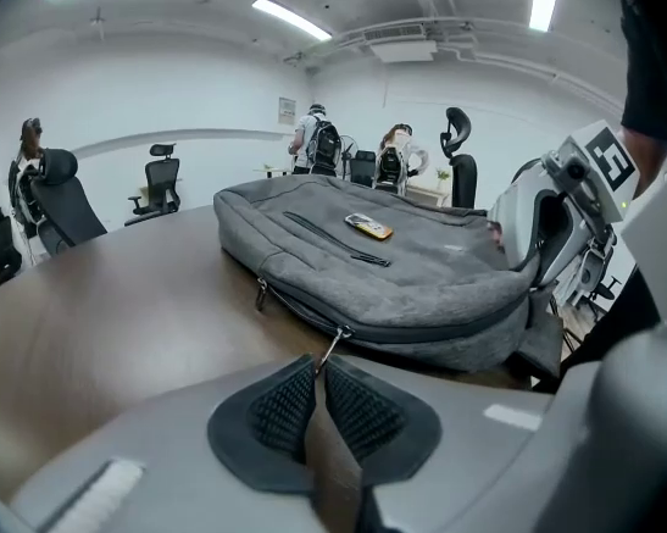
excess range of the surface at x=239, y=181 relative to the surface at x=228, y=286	2.88 m
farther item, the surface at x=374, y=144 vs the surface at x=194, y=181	the surface at x=374, y=144
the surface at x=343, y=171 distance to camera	3.27 m
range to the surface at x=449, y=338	0.11 m
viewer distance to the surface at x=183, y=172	2.19 m
